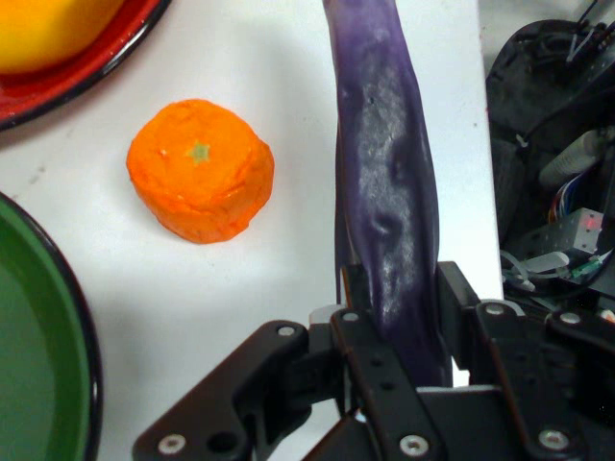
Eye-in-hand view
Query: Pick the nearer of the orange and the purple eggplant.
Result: The purple eggplant.
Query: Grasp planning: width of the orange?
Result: 5.5 cm.
